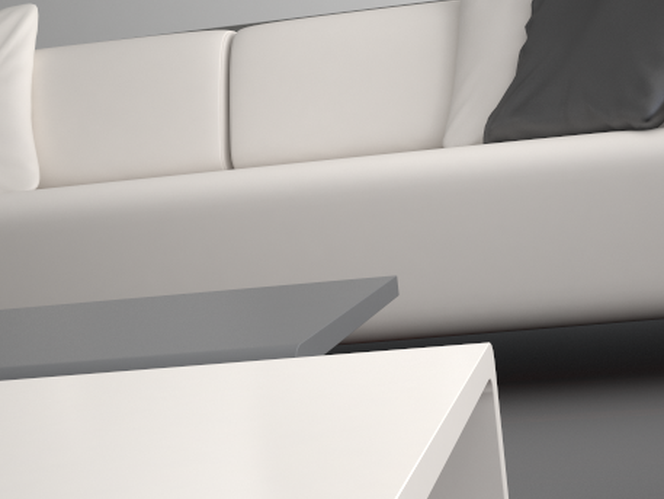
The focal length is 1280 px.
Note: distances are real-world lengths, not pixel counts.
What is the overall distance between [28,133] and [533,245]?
50.8 inches

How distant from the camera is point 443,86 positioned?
2.76m

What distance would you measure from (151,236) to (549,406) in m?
0.83

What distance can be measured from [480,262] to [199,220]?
0.50 meters

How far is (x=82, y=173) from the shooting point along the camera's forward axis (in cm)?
294

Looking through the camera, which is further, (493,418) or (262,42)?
(262,42)

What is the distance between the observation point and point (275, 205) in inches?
89.2

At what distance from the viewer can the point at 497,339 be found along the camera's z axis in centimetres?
248

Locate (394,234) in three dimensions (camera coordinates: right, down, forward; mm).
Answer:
(110, -26, 2222)

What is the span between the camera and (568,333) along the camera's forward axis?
2450 millimetres

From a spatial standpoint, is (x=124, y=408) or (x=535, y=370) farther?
(x=535, y=370)

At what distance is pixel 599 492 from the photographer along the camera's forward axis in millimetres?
1421

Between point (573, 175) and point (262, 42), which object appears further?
point (262, 42)

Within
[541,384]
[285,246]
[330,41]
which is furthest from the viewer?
[330,41]

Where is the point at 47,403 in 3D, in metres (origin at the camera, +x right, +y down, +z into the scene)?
(-0.13, 0.07, 0.62)

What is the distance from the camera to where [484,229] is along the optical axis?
2185 mm

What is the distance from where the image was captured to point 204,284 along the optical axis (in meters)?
2.31

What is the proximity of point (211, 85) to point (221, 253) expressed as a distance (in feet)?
2.37

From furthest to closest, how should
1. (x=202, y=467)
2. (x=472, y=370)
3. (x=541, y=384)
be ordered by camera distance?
(x=541, y=384) > (x=472, y=370) > (x=202, y=467)

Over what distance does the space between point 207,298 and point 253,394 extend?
397 mm

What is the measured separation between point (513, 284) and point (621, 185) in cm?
25

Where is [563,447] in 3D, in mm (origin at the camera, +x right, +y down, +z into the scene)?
(297, 254, 1630)

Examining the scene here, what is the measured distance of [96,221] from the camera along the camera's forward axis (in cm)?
234
